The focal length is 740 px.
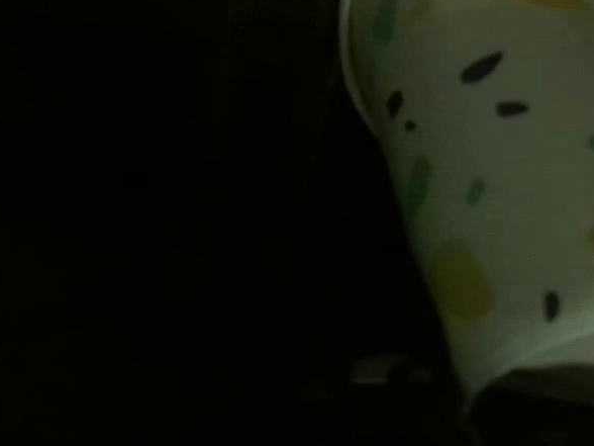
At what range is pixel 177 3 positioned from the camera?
178 millimetres

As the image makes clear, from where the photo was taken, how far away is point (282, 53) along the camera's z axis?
202 mm

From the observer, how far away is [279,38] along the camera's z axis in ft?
0.650

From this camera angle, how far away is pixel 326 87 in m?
0.217

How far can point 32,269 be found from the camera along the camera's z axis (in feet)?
0.660

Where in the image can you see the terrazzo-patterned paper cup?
(556, 123)
